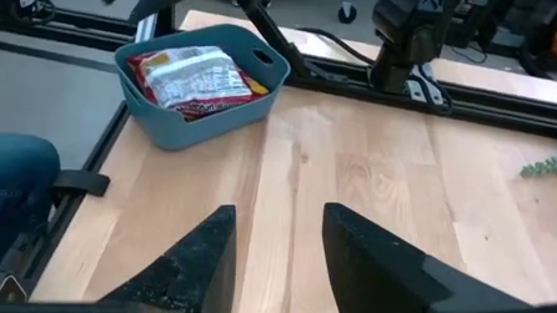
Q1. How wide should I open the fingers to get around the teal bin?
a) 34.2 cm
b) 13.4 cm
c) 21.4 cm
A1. c) 21.4 cm

